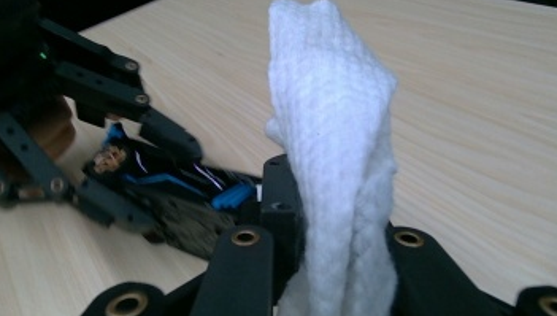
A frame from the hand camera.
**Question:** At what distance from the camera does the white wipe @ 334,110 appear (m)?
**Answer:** ~0.085 m

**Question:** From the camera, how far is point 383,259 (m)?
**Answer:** ~0.070 m

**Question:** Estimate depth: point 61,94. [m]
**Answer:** ~0.187 m

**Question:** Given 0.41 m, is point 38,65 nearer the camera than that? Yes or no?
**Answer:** Yes

